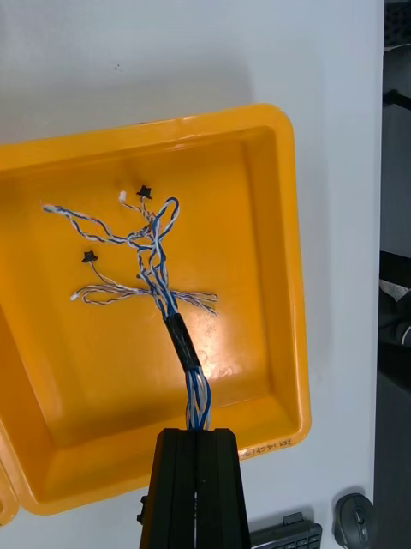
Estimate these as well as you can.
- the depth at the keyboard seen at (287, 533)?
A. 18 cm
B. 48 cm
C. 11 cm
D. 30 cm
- B
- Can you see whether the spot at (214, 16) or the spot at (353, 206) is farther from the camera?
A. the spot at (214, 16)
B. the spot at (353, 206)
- B
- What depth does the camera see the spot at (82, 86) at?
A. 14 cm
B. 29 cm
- B
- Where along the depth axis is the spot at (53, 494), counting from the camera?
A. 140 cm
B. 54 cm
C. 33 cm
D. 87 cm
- C
